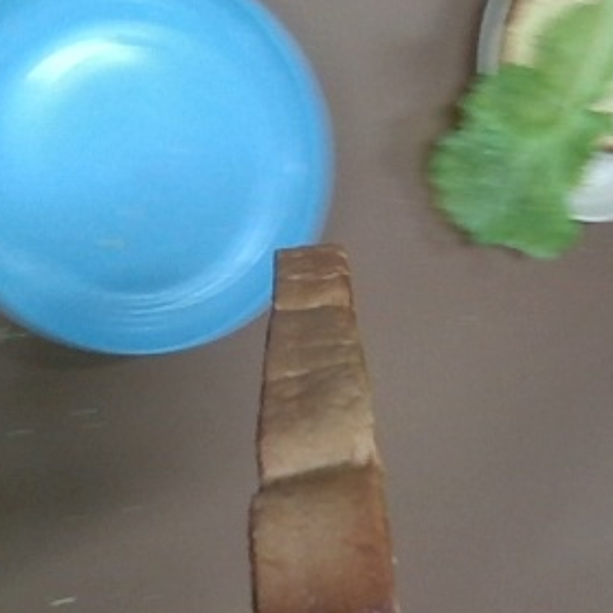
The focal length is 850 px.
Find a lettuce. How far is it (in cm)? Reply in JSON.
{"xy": [504, 176], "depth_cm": 52.2}
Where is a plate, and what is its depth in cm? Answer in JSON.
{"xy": [121, 139], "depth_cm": 43.5}
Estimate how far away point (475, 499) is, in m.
0.646
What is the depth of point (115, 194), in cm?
44.3
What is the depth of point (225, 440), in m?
0.529
